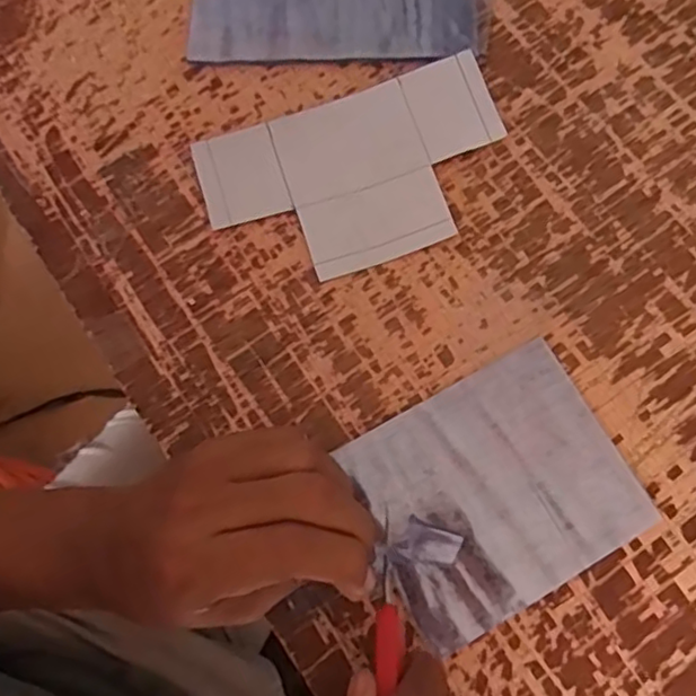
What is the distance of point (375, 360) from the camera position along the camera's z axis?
1.153 ft

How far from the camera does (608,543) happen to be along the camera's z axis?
30.9 cm

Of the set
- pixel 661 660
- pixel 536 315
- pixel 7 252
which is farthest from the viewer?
pixel 7 252

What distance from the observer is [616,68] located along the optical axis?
39.0cm

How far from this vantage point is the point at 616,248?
0.36 m

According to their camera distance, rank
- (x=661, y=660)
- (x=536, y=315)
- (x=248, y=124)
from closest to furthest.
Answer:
(x=661, y=660) < (x=536, y=315) < (x=248, y=124)

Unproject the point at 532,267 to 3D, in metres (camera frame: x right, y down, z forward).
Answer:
(0.100, -0.043, 0.356)

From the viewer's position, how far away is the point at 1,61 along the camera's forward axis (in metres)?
0.43

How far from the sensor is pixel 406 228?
0.37 m

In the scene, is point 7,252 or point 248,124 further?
point 7,252

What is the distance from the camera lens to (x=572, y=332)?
0.34 metres

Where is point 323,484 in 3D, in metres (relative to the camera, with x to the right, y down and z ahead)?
(-0.009, 0.051, 0.259)

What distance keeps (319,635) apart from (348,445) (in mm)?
87

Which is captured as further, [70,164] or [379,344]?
[70,164]

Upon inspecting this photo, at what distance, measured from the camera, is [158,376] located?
36.2cm

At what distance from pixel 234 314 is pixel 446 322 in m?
0.11

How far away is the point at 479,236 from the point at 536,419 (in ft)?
0.34

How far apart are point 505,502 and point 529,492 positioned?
12 mm

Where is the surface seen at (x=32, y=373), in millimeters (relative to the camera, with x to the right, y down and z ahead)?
(-579, 47, 1328)

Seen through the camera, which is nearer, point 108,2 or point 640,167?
point 640,167

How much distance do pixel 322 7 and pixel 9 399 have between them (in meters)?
1.14

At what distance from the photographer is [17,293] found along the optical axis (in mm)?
1272

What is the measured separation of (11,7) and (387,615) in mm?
418
